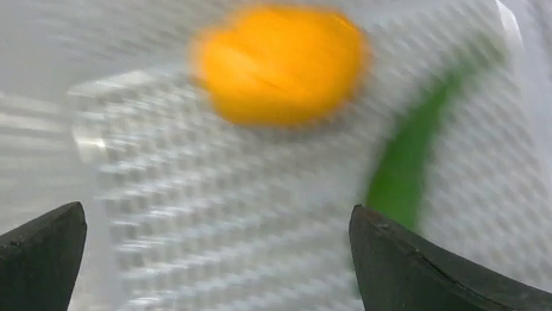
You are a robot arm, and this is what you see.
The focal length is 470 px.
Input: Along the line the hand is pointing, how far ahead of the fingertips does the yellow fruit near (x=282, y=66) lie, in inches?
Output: Around 4.2 inches to go.
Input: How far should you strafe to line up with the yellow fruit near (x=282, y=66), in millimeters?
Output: Maybe 30 millimeters to the right.
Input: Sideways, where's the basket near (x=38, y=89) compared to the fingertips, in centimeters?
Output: It comes to 11.4 centimeters to the left.
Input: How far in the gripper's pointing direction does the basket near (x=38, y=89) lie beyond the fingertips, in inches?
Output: Roughly 5.2 inches.
